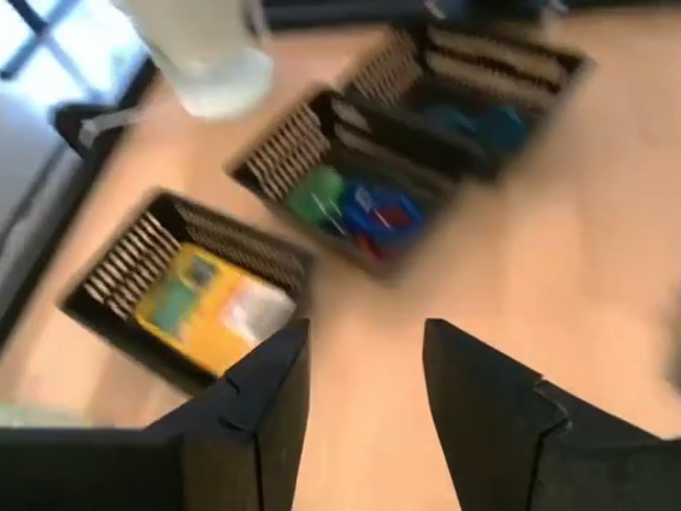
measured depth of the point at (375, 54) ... 384 mm.
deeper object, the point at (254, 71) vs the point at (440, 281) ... The point at (254, 71).
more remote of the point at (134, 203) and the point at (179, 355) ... The point at (134, 203).
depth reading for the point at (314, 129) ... 385 mm.
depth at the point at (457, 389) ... 85 mm.
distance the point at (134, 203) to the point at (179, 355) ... 180 mm.
